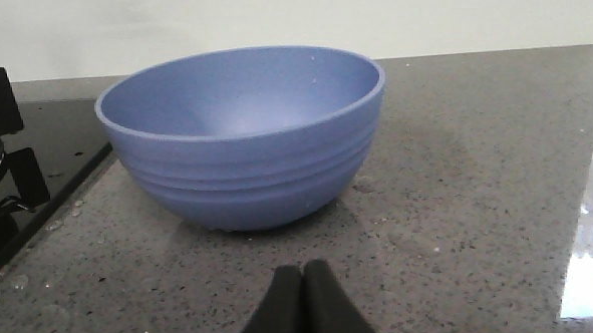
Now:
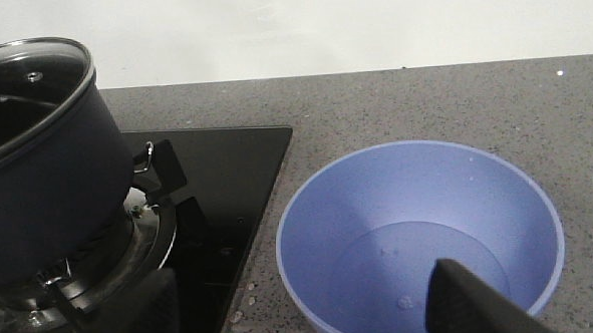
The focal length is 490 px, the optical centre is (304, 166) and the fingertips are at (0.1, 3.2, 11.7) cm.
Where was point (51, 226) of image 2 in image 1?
out of view
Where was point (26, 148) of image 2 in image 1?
out of view
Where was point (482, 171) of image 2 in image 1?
[325, 70]
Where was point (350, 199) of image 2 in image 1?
[191, 102]
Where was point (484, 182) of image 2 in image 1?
[327, 82]
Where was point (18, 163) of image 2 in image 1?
out of view
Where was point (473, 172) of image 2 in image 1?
[315, 73]
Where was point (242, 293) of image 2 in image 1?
[66, 209]
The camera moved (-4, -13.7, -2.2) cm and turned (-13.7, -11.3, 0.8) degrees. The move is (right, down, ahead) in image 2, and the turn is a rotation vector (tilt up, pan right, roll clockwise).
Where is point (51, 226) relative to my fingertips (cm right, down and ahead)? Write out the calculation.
Same point in image 1: out of view, so can't triangulate
Depth ≈ 29.4 cm
Right of the camera ≈ -15.0 cm
Down from the camera ≈ 3.6 cm
From the fingertips = (right, down, depth) - fingertips = (-15.0, 3.6, 29.4) - (0.1, 3.2, 11.7) = (-15.1, 0.4, 17.7) cm
Is that point where the fingertips would close? no
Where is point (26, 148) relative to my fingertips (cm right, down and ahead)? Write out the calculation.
Same point in image 1: out of view, so can't triangulate
Depth ≈ 26.4 cm
Right of the camera ≈ -14.8 cm
Down from the camera ≈ -0.9 cm
From the fingertips = (right, down, depth) - fingertips = (-14.8, -0.9, 26.4) - (0.1, 3.2, 11.7) = (-14.9, -4.1, 14.7) cm
Is that point where the fingertips would close? no
